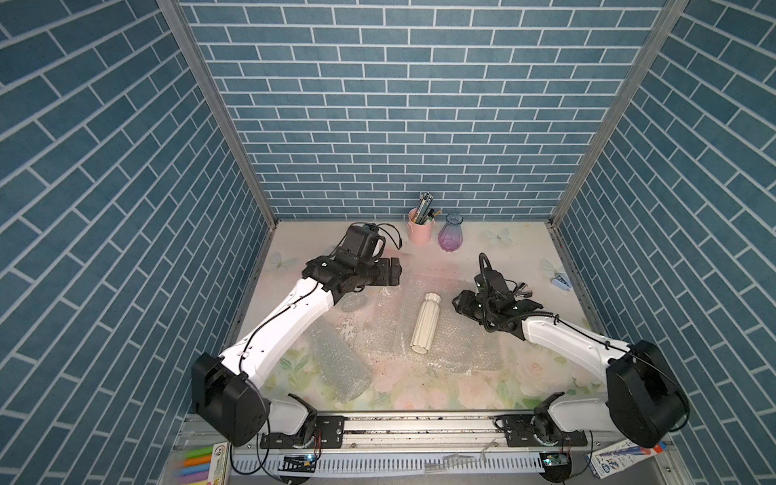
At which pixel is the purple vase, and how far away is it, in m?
(450, 235), 1.072 m
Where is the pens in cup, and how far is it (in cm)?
(424, 214), 110.1 cm
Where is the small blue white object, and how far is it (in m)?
(561, 281), 1.031 m
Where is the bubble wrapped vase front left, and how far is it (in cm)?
(346, 376), 76.5 cm
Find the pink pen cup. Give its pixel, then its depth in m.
(420, 234), 1.097 m
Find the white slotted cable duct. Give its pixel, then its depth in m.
(268, 464), 0.712 m
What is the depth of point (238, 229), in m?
1.032
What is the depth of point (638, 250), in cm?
83.6
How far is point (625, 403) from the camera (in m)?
0.433
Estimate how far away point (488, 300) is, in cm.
68.1
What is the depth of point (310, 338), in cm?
84.9
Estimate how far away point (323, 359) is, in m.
0.813
